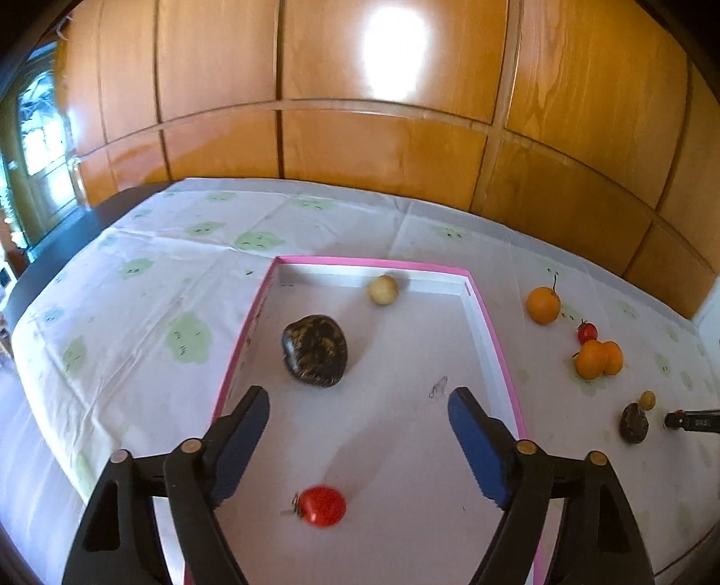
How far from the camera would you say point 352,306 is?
244 millimetres

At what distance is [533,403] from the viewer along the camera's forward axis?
0.189m

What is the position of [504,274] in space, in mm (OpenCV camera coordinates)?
(183, -49, 309)

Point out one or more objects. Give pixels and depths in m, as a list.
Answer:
- red tomato (321, 505): 0.113 m
- dark wrinkled fruit (315, 350): 0.175 m
- pink-rimmed white box (486, 325): 0.205 m
- pale yellow fruit (383, 289): 0.237 m

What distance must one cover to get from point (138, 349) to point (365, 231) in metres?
0.295

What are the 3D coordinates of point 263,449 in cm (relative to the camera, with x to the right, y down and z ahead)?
(-6.0, 8.6, 15.2)

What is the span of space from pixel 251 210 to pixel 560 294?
1.497 ft

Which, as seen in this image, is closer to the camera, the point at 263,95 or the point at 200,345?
the point at 200,345

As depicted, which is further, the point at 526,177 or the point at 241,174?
the point at 241,174

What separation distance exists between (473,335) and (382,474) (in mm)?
142

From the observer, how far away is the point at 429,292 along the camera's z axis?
262 mm

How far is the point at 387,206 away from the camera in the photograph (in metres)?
0.402

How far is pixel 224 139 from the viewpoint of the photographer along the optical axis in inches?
17.92

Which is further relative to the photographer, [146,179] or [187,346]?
[146,179]

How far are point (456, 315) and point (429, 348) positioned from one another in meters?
0.050

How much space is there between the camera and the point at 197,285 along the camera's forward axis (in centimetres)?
25.8

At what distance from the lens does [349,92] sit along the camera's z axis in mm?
349

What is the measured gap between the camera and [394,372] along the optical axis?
20.0 cm
